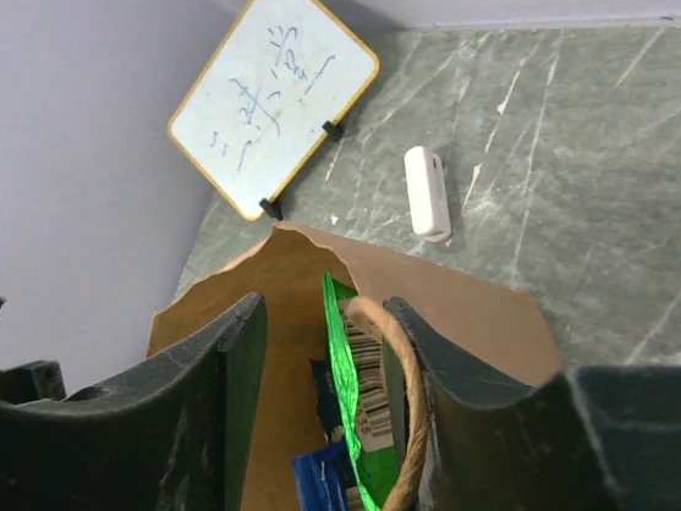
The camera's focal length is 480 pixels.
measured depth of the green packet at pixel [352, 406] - 9.1 inches
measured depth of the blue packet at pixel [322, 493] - 12.2 inches
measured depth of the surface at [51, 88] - 27.3 inches
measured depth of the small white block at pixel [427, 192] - 19.8 inches
